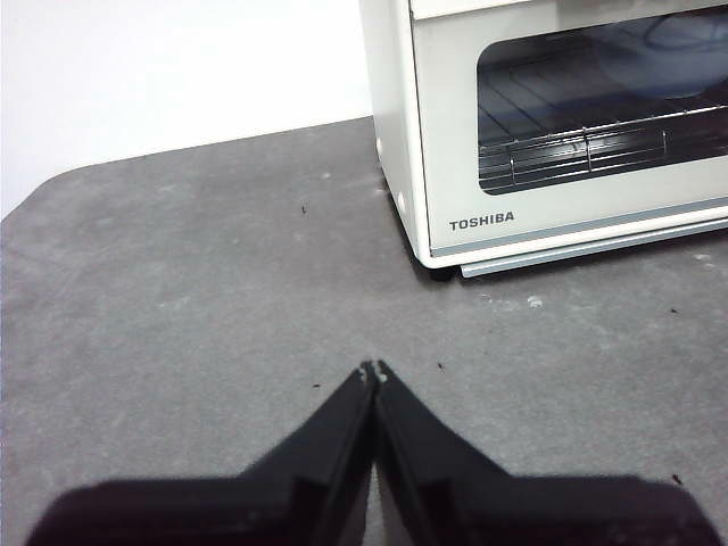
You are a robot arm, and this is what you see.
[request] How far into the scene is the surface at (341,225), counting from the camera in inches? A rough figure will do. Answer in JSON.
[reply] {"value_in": 18}
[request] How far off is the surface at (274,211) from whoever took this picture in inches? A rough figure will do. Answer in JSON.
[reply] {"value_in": 20}
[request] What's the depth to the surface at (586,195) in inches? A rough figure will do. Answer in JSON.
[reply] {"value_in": 13}
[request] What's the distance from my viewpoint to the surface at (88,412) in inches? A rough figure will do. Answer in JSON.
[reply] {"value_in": 12}
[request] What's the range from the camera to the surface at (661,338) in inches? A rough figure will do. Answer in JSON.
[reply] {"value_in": 12}
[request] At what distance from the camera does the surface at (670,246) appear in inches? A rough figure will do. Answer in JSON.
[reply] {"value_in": 14}
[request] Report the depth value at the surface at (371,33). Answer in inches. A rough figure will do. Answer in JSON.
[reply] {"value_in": 14}
